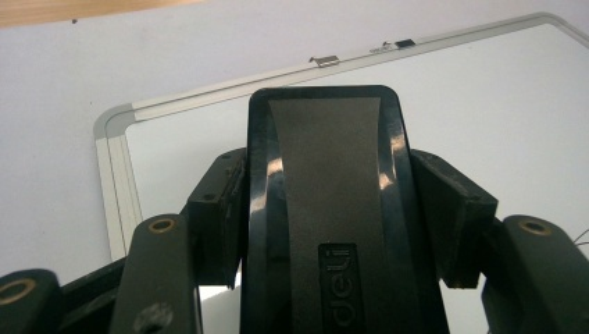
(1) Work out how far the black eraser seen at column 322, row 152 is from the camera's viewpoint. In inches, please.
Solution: 3.2
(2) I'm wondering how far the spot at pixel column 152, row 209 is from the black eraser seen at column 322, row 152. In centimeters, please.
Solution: 12.2
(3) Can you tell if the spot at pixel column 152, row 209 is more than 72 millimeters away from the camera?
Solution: yes
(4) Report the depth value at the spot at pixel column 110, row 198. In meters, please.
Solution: 0.163
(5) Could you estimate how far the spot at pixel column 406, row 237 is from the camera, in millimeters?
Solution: 73
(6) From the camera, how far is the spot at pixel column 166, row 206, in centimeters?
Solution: 16.7
